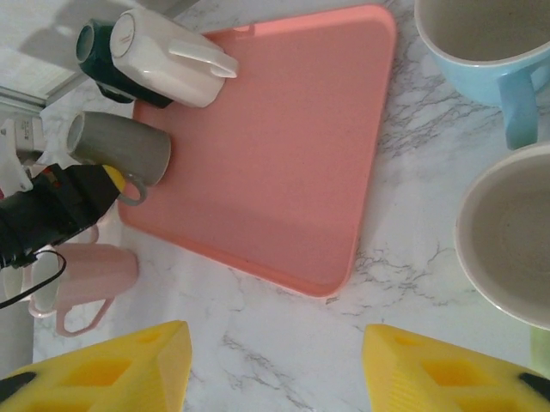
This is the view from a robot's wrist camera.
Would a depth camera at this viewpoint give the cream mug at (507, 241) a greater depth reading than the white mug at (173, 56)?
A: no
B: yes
A
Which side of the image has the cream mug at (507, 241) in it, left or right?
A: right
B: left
A
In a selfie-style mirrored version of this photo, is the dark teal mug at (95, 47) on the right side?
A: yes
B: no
A
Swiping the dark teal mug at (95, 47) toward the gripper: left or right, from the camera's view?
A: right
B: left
A
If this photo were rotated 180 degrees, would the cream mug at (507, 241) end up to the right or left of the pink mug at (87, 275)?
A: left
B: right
A
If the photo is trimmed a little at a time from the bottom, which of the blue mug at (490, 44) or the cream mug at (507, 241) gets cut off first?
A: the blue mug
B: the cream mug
B
